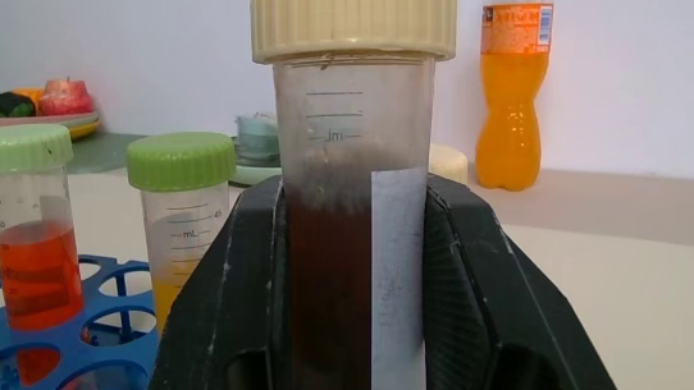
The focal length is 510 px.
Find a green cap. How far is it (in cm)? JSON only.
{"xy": [179, 161], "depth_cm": 14.9}
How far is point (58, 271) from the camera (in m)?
0.192
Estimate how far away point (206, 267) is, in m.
0.068
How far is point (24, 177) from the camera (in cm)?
18.2
